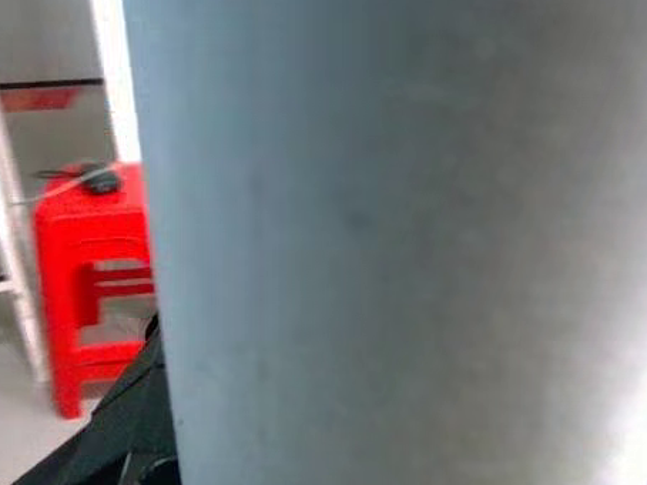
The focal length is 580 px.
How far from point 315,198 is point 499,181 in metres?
0.013

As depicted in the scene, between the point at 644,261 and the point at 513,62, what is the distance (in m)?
0.020

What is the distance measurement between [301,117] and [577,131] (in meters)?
0.019

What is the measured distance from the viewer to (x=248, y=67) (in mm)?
41

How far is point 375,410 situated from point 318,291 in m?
0.013

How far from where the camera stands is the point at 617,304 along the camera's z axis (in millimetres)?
48

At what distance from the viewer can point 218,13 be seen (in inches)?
1.58

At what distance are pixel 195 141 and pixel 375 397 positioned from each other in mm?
27

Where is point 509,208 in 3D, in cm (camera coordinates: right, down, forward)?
(1.4, -0.2, 4.3)

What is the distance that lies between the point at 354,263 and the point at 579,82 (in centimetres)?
2.0

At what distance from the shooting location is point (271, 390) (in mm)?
53

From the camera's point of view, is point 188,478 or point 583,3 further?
point 188,478

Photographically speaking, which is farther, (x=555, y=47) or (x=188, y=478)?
(x=188, y=478)

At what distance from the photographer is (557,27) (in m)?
0.038

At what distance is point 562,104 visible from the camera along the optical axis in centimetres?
4.0

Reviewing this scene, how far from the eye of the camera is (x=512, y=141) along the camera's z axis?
0.041 m

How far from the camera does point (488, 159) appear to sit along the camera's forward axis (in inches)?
1.63

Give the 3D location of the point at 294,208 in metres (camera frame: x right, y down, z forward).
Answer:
(-0.002, -0.003, 0.045)

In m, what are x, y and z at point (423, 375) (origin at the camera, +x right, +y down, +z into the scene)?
(0.008, 0.011, 0.049)

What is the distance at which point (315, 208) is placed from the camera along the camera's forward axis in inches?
1.74
